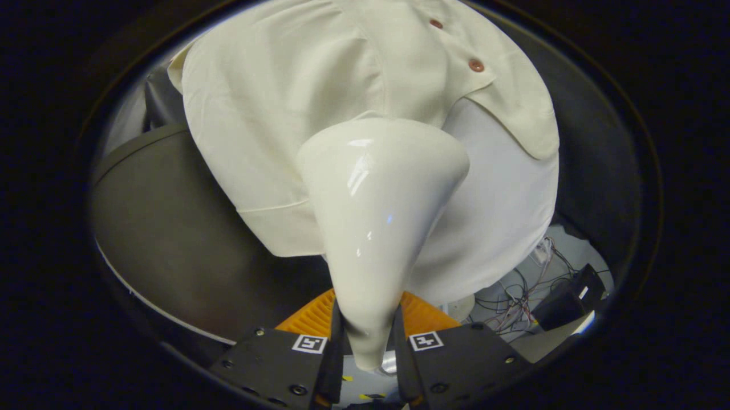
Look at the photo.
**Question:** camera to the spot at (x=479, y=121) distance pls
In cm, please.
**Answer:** I'd say 14.5 centimeters.

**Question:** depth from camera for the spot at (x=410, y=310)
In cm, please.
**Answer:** About 10.0 centimeters from the camera.

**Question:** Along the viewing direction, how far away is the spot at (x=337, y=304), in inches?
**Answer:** Roughly 4.3 inches from the viewpoint.

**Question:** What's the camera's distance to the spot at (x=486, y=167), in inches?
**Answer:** It's 6.6 inches away.

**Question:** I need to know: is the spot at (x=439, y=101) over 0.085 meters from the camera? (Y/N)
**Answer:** Y

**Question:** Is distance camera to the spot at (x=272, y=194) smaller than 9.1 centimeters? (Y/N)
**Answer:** N

